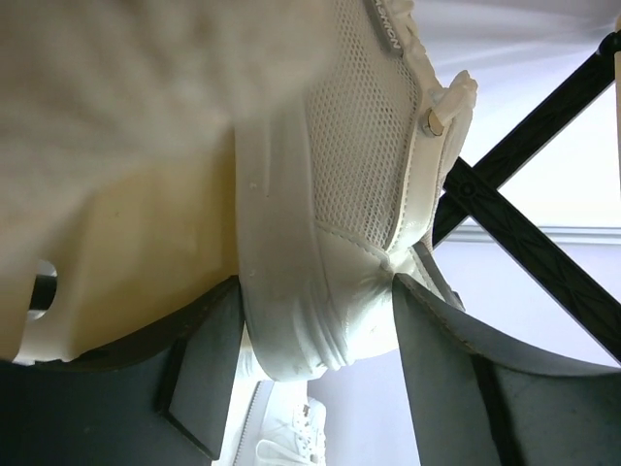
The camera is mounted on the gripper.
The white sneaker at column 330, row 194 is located 42 millimeters from the end effector's fingertips.
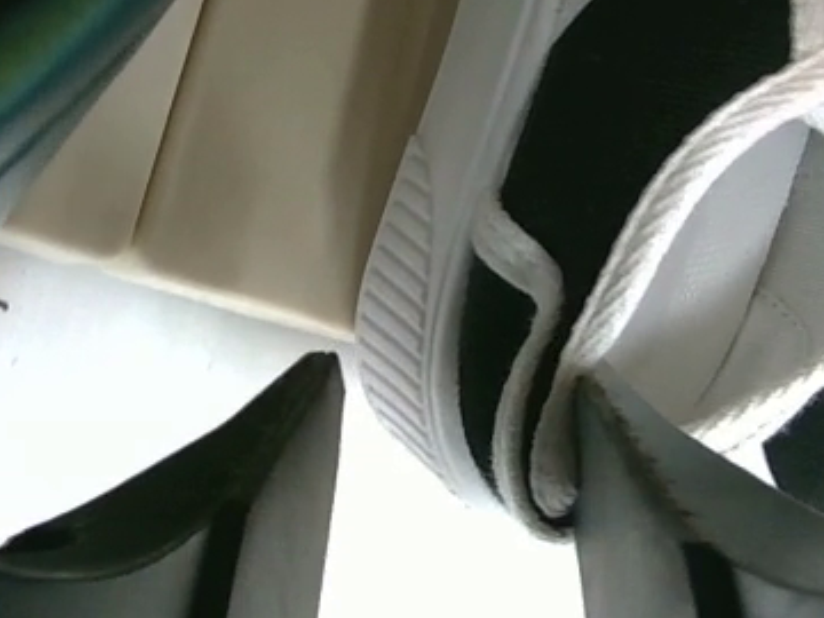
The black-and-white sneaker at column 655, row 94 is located 57 millimeters from the end effector's fingertips.
